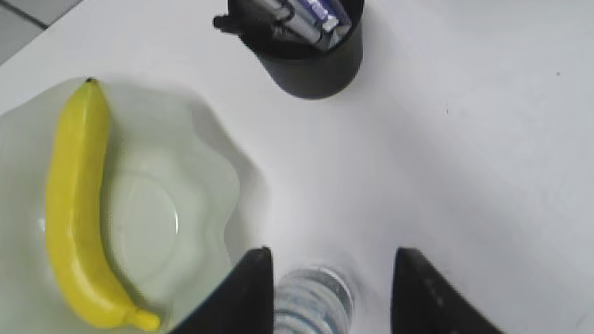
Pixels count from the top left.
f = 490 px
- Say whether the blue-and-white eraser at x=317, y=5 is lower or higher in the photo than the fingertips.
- Higher
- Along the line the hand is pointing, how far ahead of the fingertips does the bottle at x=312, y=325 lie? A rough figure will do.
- Approx. 9 cm
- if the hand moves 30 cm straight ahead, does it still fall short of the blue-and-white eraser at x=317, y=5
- No
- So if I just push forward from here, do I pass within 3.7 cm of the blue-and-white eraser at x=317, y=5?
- No
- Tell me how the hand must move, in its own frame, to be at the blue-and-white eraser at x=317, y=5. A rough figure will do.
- 1 cm left, 5 cm up, 23 cm forward
